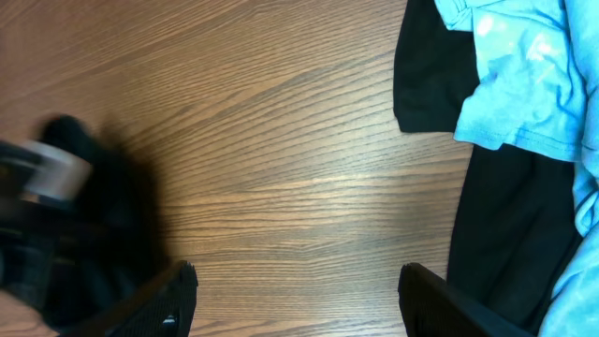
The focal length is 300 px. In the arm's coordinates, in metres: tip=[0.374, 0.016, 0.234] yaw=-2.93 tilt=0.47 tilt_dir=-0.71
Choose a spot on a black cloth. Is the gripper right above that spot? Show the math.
Black cloth: pixel (517, 239)
Where the gripper would land: (364, 186)
Gap right in the image ≈ 0.140 m
Gap up in the image ≈ -0.042 m
Image right, in the arm's axes = (cos(yaw), sin(yaw)) = (cos(-2.93), sin(-2.93)) = (-0.978, -0.210)
Image up, in the arm's axes = (-sin(yaw), cos(yaw)) = (0.210, -0.978)
Move = gap right * image right + gap up * image up = 0.140 * (-0.978, -0.210) + (-0.042) * (0.210, -0.978) = (-0.146, 0.012) m
Goal = tip + move = (0.374, 0.016) + (-0.146, 0.012) = (0.228, 0.028) m
Distance to move = sqrt((-0.146)^2 + 0.012^2) = 0.146 m
Lined up (within 0.02 m)? 0.146 >= 0.02, so no
